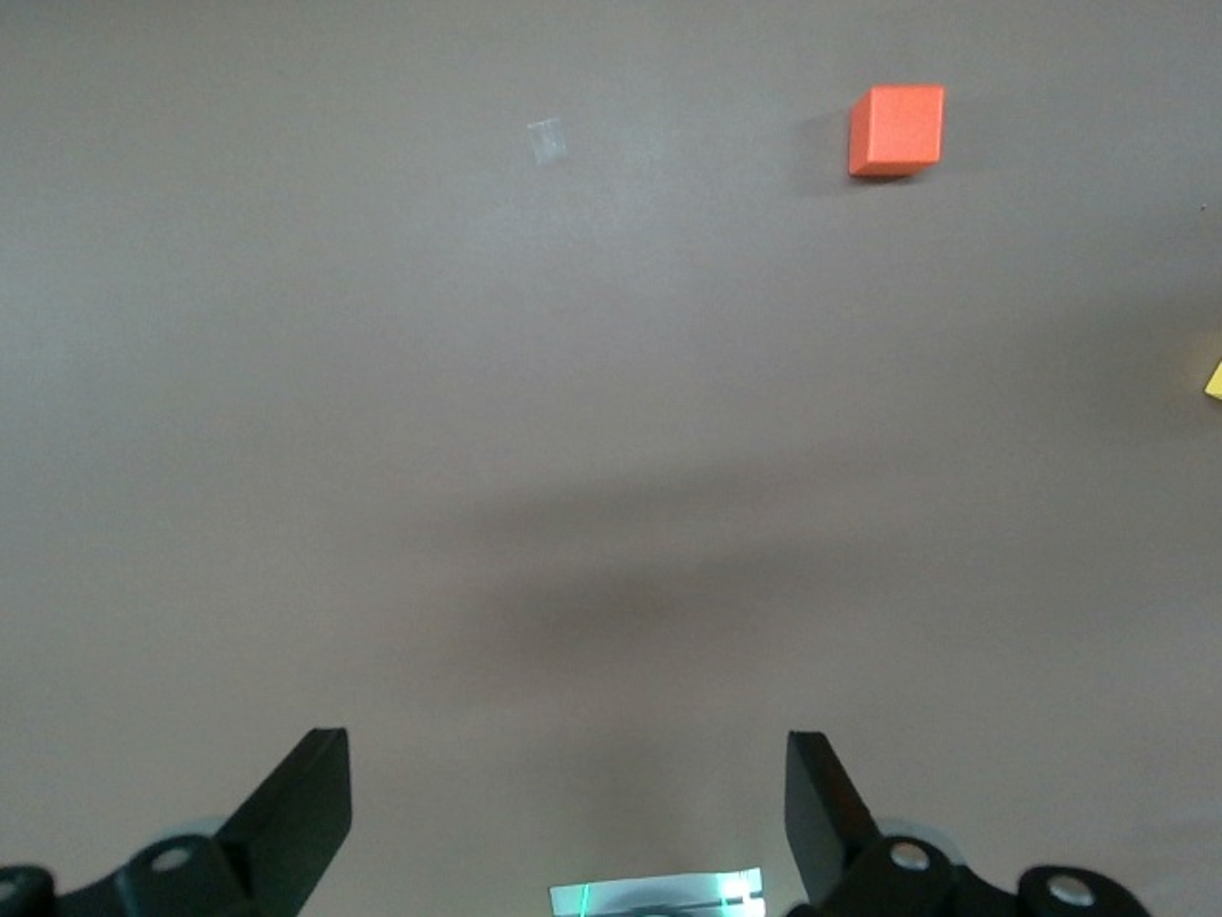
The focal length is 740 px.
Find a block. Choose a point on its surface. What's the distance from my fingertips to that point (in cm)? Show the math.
Where the fingertips would meet: at (570, 746), depth ≈ 16.4 cm
Block: at (898, 119), depth ≈ 49.0 cm
Ahead = object depth - fingertip depth = 49.0 - 16.4 = 32.6 cm
Right of the fingertips ≈ 19.8 cm
Down from the fingertips ≈ -29.4 cm
Distance = √(ahead² + right² + down²) = √(32.6² + 19.8² + (-29.4)²) = 48.2 cm
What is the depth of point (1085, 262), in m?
0.554
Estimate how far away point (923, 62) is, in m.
0.526
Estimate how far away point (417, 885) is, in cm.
68.5
